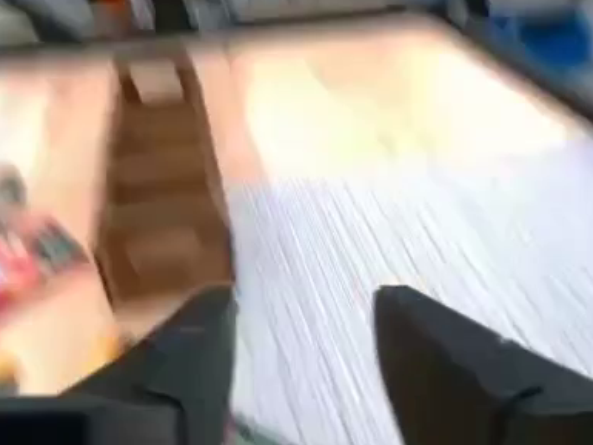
estimated depth of the spot at pixel column 501, row 194: 15.1 in
estimated depth of the spot at pixel column 532, row 194: 15.1 in
estimated depth of the spot at pixel column 547, row 216: 14.3 in
estimated depth of the spot at pixel column 544, row 6: 107.3 in
estimated depth of the spot at pixel column 207, row 222: 10.7 in
estimated depth of the spot at pixel column 472, row 284: 12.3 in
depth reading for the spot at pixel column 433, row 70: 22.4 in
direct distance the spot at pixel column 472, row 284–the spot at pixel column 207, row 222: 6.5 in
